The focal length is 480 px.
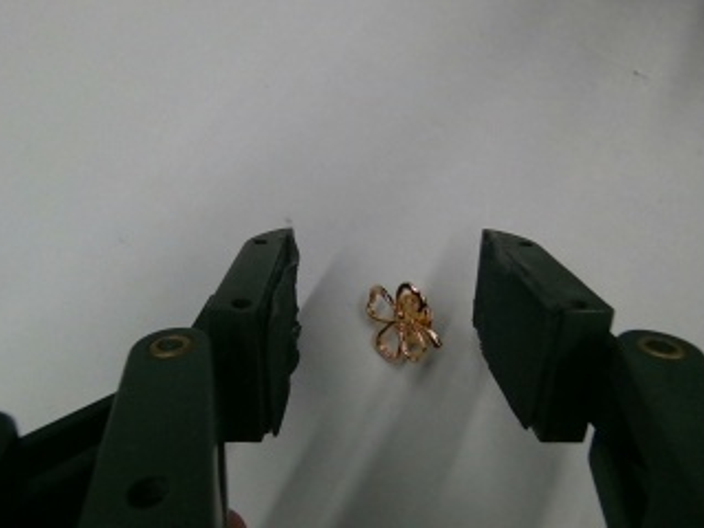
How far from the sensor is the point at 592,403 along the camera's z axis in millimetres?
70

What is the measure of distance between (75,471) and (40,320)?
0.211 feet

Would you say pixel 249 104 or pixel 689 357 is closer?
pixel 689 357

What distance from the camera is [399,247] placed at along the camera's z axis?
0.119 meters

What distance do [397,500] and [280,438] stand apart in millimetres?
27

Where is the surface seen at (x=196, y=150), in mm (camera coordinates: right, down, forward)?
(-42, -31, 129)

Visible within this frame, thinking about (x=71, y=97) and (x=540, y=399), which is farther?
(x=71, y=97)

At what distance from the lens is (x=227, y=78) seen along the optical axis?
0.141m

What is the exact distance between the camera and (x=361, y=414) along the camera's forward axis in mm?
101

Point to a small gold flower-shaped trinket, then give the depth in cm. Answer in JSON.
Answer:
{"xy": [401, 324], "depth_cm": 10.9}

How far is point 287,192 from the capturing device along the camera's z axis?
0.408 feet

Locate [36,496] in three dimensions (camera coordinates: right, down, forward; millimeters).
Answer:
(-37, 27, 56)

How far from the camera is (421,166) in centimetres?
12.9

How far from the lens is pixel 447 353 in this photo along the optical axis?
10.7 centimetres

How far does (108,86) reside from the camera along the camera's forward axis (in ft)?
0.454

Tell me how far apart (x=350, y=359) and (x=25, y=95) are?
0.121 meters

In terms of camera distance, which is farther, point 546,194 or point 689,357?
point 546,194

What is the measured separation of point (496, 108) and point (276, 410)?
0.107 meters
